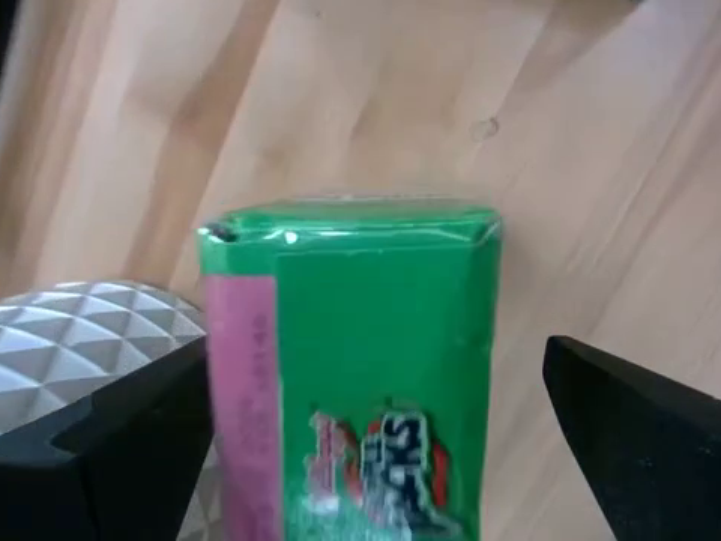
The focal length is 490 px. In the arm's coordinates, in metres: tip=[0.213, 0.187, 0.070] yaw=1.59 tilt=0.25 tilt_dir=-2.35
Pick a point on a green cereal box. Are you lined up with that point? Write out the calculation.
Green cereal box: at (359, 374)
Where the gripper would land: (392, 358)
Offset right in the picture ≈ -0.001 m
Offset up in the picture ≈ 0.012 m, ignoring height (the point only appears below the landing spot because of the viewpoint)
Picture right, in the arm's axes = (cos(yaw), sin(yaw)) = (cos(1.59), sin(1.59)) = (-0.019, 1.000)
Picture up, in the arm's axes = (-sin(yaw), cos(yaw)) = (-1.000, -0.019)
Move = offset right · picture right + offset up · picture up = -0.001 · (-0.019, 1.000) + 0.012 · (-1.000, -0.019) = (-0.012, -0.001) m
New position = tip + move = (0.213, 0.187) + (-0.012, -0.001) = (0.201, 0.186) m
Distance to move = √((-0.012)² + (-0.001)²) = 0.012 m
Lined up (within 0.02 m)? 0.012 < 0.02, so yes
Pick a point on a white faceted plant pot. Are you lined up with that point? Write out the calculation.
White faceted plant pot: at (14, 361)
Where the gripper would land: (392, 358)
Offset right in the picture ≈ -0.100 m
Offset up in the picture ≈ -0.007 m
Picture right, in the arm's axes = (cos(yaw), sin(yaw)) = (cos(1.59), sin(1.59)) = (-0.019, 1.000)
Picture up, in the arm's axes = (-sin(yaw), cos(yaw)) = (-1.000, -0.019)
Move = offset right · picture right + offset up · picture up = -0.100 · (-0.019, 1.000) + (-0.007) · (-1.000, -0.019) = (0.009, -0.100) m
New position = tip + move = (0.213, 0.187) + (0.009, -0.100) = (0.222, 0.087) m
Distance to move = √(0.009² + (-0.100)²) = 0.100 m
Lined up (within 0.02 m)? 0.100 ≥ 0.02, so no
